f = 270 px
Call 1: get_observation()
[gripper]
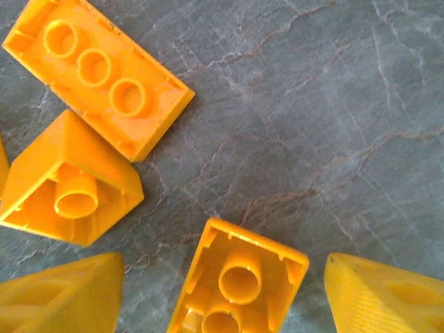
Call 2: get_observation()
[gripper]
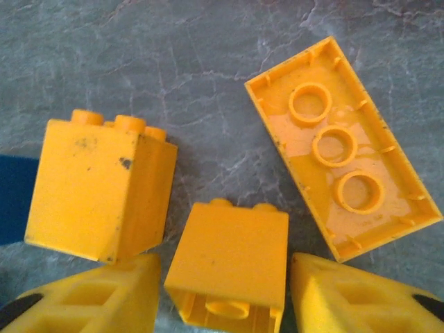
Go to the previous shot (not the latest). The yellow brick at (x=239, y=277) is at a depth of 0.086 metres.
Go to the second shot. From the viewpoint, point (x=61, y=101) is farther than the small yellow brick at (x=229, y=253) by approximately 0.045 metres.
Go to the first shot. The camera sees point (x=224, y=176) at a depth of 0.101 metres.
